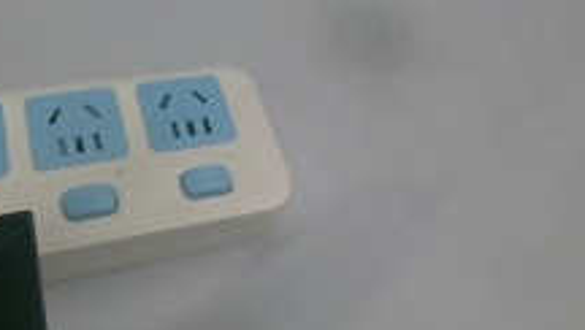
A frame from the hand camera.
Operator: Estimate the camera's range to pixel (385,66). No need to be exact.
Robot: 12 inches
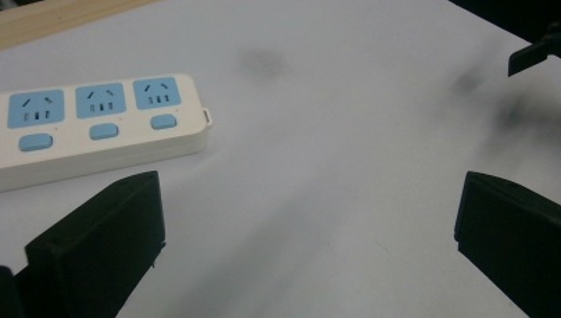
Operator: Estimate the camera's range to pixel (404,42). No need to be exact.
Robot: 16 inches
